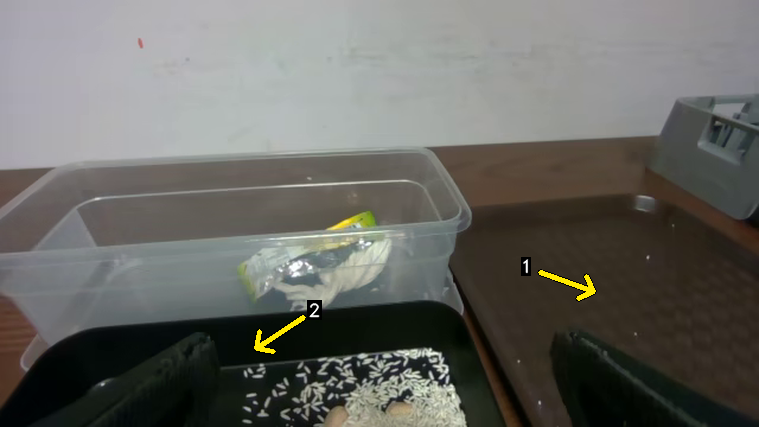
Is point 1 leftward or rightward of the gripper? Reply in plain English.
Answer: The lateral correction needed for point 1 is to the right.
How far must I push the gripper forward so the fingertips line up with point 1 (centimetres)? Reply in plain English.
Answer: Projected onto the approach axis, the distance from the fingertips to point 1 comes to 20.5 centimeters.
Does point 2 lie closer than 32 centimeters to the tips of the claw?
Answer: Yes.
